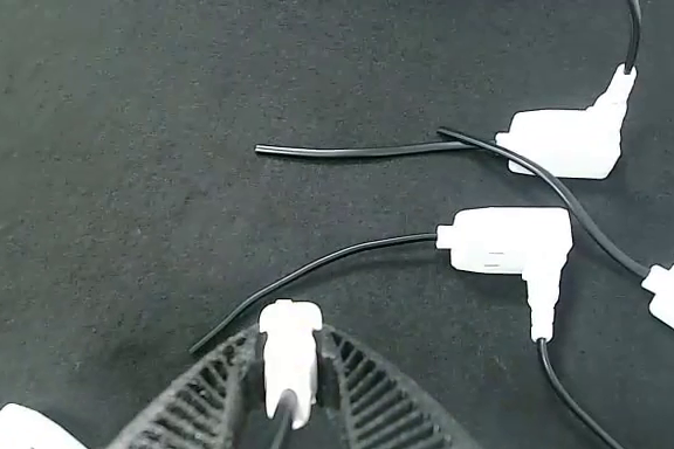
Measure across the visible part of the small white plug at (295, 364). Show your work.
Physical size ≈ 1.2 cm
Opposite edges: (263, 364), (316, 364)
Size in pixels = 316 - 263 = 53 px
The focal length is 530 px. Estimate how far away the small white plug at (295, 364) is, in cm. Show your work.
Distance from the camera = focal length * physical size / size in pixels = 530 * 1.2 / 53 = 12.0 cm
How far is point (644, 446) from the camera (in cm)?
21.5
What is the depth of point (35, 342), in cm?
25.8
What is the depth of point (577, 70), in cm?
29.8
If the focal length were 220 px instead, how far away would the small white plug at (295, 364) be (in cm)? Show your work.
Distance from the camera = focal length * physical size / size in pixels = 220 * 1.2 / 53 = 5.0 cm
